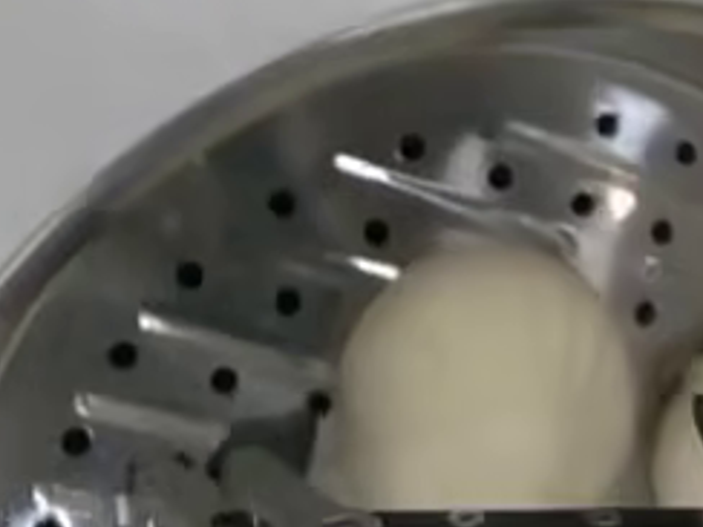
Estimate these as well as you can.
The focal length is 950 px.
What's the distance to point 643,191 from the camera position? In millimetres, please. Estimated at 254mm.
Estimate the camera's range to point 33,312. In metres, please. That's 0.231m.
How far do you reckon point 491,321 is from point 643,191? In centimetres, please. Roughly 5.7cm in a straight line.
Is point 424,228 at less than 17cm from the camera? No
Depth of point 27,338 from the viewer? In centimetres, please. Roughly 23.1cm from the viewpoint.
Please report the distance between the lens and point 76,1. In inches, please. Roughly 14.6in from the viewpoint.
